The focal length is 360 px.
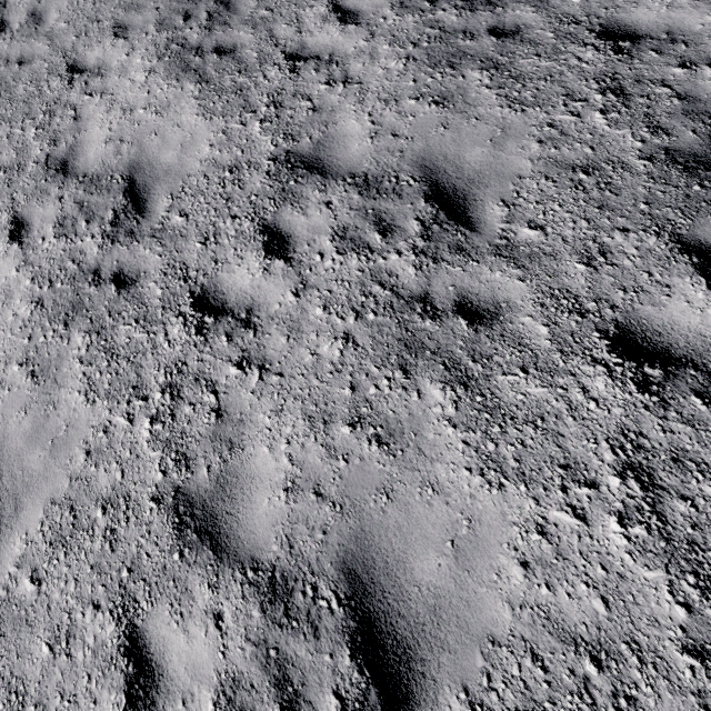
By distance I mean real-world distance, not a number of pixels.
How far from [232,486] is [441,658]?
2.07 m

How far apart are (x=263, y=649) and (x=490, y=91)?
612 cm

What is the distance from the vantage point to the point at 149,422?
362cm

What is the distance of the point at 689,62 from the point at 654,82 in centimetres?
46

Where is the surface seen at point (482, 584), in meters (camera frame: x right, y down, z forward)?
(0.92, 1.66, 2.57)

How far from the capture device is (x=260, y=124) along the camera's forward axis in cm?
488

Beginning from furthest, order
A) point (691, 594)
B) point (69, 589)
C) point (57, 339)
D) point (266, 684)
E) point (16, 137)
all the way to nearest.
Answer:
point (16, 137) > point (57, 339) > point (69, 589) > point (266, 684) > point (691, 594)

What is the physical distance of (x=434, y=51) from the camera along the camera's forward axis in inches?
187

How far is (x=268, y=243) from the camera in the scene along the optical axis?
4.10 metres

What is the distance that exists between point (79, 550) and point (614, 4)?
8.64 metres

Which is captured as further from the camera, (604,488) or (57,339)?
(57,339)

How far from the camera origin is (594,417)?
9.20 ft

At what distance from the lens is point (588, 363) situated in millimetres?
2955

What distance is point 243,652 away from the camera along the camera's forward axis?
8.95 feet

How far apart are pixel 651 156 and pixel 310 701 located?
18.5 ft

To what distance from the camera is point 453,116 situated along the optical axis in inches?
167

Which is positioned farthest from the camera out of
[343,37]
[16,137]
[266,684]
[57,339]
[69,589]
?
[16,137]

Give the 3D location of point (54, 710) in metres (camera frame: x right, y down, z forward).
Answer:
(-2.45, 2.89, 2.89)

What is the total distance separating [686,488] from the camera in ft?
8.26

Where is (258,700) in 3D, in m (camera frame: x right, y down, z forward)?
(-0.71, 2.53, 2.60)

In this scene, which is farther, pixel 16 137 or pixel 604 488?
pixel 16 137

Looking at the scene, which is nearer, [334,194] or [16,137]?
[334,194]

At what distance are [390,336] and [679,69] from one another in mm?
4424
